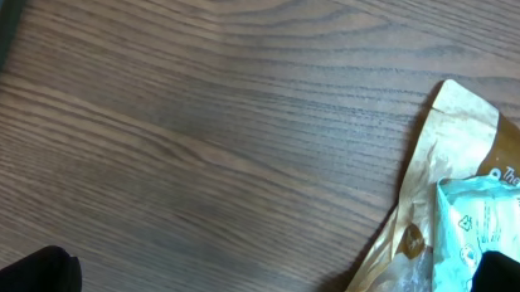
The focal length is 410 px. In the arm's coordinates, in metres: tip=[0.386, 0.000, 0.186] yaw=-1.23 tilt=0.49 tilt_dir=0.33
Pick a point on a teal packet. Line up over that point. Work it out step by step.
Teal packet: pixel (491, 213)
Going straight down, the gripper lands at: (265, 183)
Error right in the image: about 0.133 m
Error up in the image: about -0.011 m
Image right, in the arm's axes = (cos(yaw), sin(yaw)) = (cos(-1.23), sin(-1.23)) = (0.334, -0.942)
Image up, in the arm's axes = (-sin(yaw), cos(yaw)) = (0.942, 0.334)
Move = error right * image right + error up * image up = 0.133 * (0.334, -0.942) + (-0.011) * (0.942, 0.334) = (0.034, -0.129) m
Target = tip + move = (0.386, 0.000) + (0.034, -0.129) = (0.420, -0.129) m
Distance to move = sqrt(0.034^2 + (-0.129)^2) = 0.133 m
Lined up before moving (within 0.02 m)? 0.133 >= 0.02, so no
